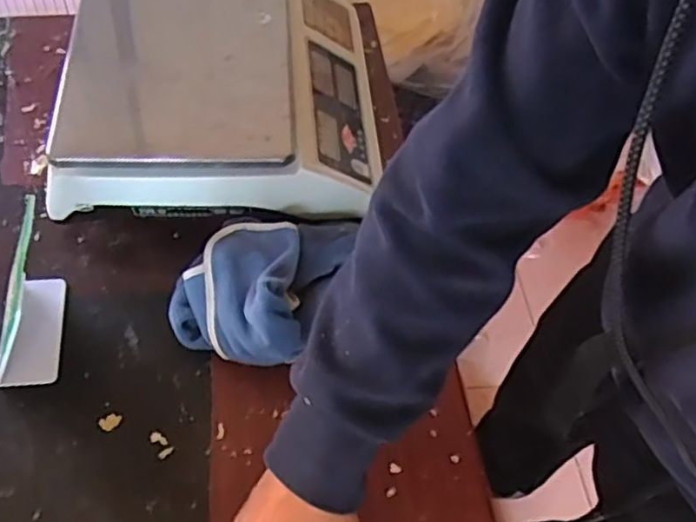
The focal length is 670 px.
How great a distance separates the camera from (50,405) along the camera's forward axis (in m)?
0.589

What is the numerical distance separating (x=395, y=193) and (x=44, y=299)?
0.411 meters

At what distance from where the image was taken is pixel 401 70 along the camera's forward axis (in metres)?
1.205

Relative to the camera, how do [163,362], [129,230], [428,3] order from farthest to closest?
1. [428,3]
2. [129,230]
3. [163,362]

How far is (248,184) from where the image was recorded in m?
0.628

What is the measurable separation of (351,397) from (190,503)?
23.6cm

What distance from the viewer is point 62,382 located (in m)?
0.601

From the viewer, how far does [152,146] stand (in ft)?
1.950

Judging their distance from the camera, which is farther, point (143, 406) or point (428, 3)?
point (428, 3)

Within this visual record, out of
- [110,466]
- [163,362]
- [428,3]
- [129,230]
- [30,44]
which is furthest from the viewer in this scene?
[428,3]

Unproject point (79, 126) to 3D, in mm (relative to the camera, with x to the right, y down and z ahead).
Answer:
(-245, -123, 585)

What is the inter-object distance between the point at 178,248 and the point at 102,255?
8.0cm

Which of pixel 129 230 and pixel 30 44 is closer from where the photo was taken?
pixel 129 230

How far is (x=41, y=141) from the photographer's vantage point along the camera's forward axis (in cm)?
73.6

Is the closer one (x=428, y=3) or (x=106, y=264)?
(x=106, y=264)

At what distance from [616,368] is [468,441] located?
0.561 feet

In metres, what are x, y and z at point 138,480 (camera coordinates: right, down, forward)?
(-0.181, 0.189, 0.566)

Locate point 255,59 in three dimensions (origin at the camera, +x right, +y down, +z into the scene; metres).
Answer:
(-0.097, -0.206, 0.677)

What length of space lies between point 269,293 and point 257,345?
0.048 meters

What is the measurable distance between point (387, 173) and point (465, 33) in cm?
90.5

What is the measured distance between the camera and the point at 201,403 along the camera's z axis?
0.612 m

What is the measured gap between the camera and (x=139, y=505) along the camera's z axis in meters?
0.555

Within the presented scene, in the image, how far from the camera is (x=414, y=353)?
0.417 m
